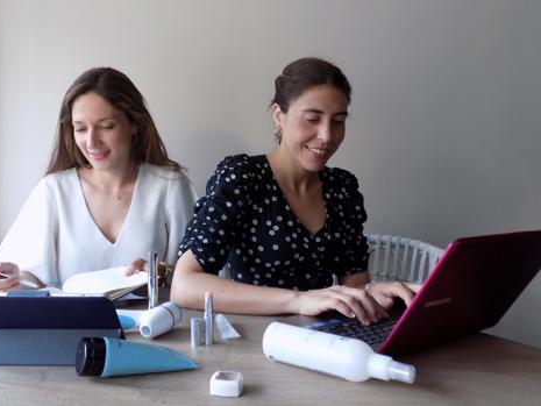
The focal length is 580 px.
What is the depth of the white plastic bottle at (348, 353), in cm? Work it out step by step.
Opposite edges: (262, 336), (416, 379)
True span ≈ 20.5 cm
Span in pixels = √((416 − 262)² + (379 − 336)²) = 160 px
Distance from the camera = focal length × true span / span in pixels = 580 × 20.5 / 160 = 74.3 cm
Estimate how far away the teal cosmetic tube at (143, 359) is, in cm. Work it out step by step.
Opposite edges: (75, 363), (196, 363)
True span ≈ 15.5 cm
Span in pixels = 196 − 75 = 121 px
Distance from the camera = focal length × true span / span in pixels = 580 × 15.5 / 121 = 74.3 cm
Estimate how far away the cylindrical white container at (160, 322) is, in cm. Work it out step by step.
Opposite edges: (139, 331), (182, 310)
True span ≈ 7.5 cm
Span in pixels = √((182 − 139)² + (331 − 310)²) = 48 px
Distance from the camera = focal length × true span / span in pixels = 580 × 7.5 / 48 = 90.6 cm
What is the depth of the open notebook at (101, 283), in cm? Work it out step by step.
Opposite edges: (56, 293), (148, 278)
True span ≈ 18.3 cm
Span in pixels = √((148 − 56)² + (293 − 278)²) = 93 px
Distance from the camera = focal length × true span / span in pixels = 580 × 18.3 / 93 = 114.1 cm
